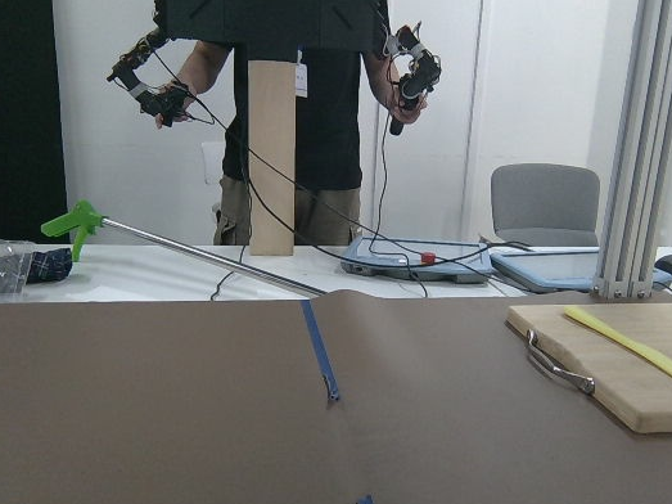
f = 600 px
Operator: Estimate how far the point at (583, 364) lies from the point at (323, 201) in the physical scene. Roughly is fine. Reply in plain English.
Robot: A string stretched from the point at (323, 201) to the point at (583, 364) would measure 47 inches.
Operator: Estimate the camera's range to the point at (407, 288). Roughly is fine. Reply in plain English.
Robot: The point at (407, 288) has a depth from the camera of 43 inches.
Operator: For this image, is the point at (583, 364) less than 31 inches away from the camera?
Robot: yes
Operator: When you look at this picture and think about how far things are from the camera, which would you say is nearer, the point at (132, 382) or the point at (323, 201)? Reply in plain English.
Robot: Between the point at (132, 382) and the point at (323, 201), the one more in the foreground is the point at (132, 382).
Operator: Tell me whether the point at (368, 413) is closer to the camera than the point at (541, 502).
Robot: no
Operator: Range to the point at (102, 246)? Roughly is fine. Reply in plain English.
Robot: The estimated depth of the point at (102, 246) from the camera is 51 inches.
